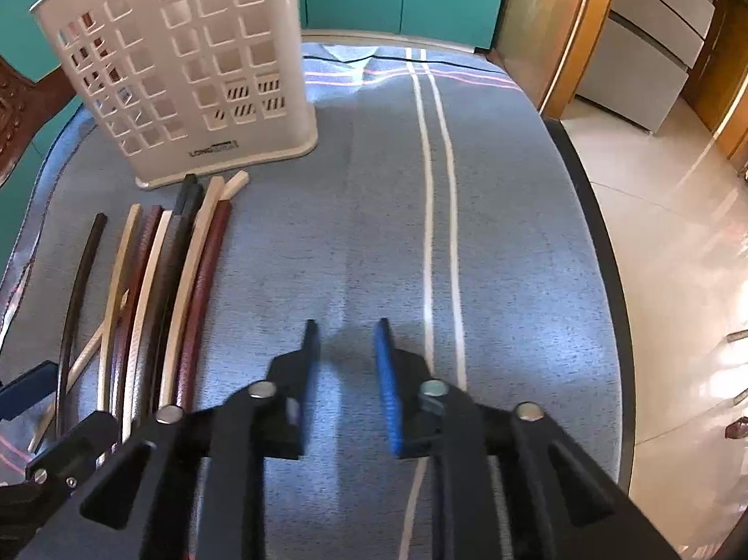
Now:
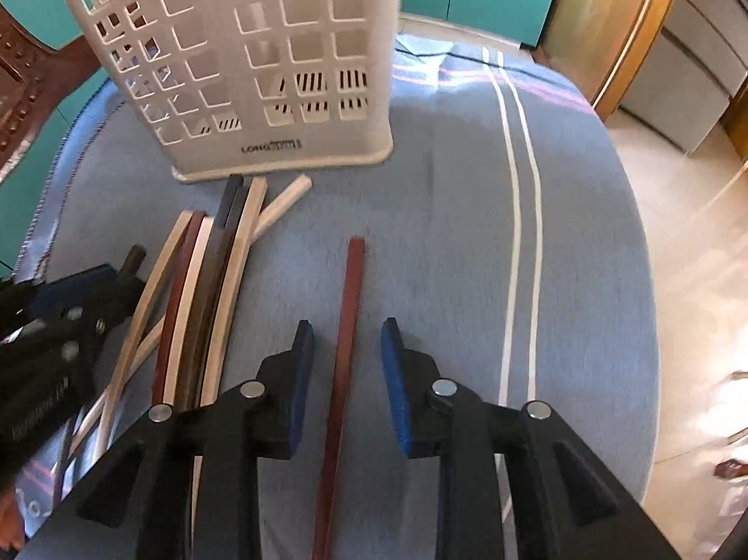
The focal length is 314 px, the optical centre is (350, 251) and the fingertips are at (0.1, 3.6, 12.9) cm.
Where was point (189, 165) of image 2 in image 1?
[149, 173]
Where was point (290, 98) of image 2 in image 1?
[221, 105]
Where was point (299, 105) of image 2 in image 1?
[229, 109]
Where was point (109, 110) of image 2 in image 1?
[81, 135]
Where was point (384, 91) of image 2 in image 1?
[296, 90]
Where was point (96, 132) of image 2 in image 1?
[71, 155]
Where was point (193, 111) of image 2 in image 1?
[149, 123]
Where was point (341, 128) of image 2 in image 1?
[267, 127]
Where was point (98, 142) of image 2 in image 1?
[72, 164]
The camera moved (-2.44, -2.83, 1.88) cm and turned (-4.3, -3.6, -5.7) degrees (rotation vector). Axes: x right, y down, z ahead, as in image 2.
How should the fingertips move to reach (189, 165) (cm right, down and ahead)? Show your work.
Same point in image 1: (149, 173)
Lens distortion: too large to triangulate
Depth ≈ 15.6 cm
Right of the camera ≈ -9.1 cm
Down from the camera ≈ -4.8 cm
Offset = (right, down, depth) - fingertips = (-9.1, -4.8, 15.6) - (0.1, 3.6, 12.9) = (-9.2, -8.4, 2.7) cm
Is that point where the fingertips would close? no
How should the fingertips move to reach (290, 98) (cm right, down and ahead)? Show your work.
Same point in image 1: (221, 105)
Lens distortion: too large to triangulate
Depth ≈ 12.3 cm
Right of the camera ≈ -2.6 cm
Down from the camera ≈ -6.6 cm
Offset = (right, down, depth) - fingertips = (-2.6, -6.6, 12.3) - (0.1, 3.6, 12.9) = (-2.7, -10.2, -0.6) cm
Is that point where the fingertips would close? no
